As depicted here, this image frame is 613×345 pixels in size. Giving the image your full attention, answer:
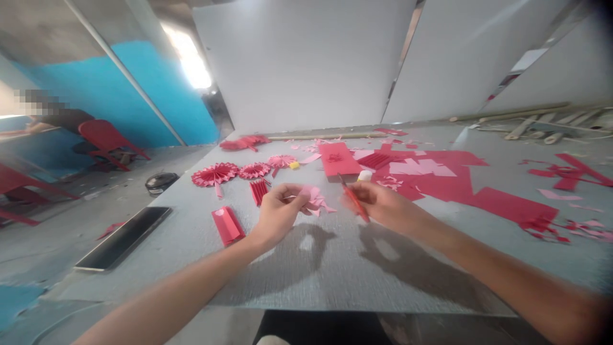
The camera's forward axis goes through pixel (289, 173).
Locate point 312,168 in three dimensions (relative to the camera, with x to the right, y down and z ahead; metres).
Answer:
(0.075, -0.020, 0.505)

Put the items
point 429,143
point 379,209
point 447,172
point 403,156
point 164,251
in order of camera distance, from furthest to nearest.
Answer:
point 429,143 → point 403,156 → point 447,172 → point 164,251 → point 379,209

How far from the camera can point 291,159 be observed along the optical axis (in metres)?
0.550

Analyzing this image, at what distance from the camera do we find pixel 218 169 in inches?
21.07

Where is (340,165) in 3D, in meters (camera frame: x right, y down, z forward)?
(0.156, -0.031, 0.470)

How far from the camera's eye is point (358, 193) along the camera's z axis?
0.262 metres

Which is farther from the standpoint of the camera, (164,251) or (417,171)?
(417,171)

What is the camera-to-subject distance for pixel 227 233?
0.990 feet

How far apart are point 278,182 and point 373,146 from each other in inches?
17.49

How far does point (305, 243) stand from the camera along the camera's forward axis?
0.917ft

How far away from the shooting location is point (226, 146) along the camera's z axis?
0.730m

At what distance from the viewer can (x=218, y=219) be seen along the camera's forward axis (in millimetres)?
337

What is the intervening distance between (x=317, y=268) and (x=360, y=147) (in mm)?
549

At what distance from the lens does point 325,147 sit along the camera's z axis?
2.083ft

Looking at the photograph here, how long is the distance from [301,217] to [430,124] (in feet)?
3.148

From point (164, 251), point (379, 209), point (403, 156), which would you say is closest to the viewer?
point (379, 209)

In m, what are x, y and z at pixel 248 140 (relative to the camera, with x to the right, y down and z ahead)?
(-0.203, -0.215, 0.766)

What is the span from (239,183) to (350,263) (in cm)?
36.8

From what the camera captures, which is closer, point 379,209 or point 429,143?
point 379,209

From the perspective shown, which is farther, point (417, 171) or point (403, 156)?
point (403, 156)

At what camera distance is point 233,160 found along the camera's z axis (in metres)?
0.595

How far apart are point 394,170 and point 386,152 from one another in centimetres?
13.3

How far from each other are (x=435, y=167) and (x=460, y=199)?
0.489 feet
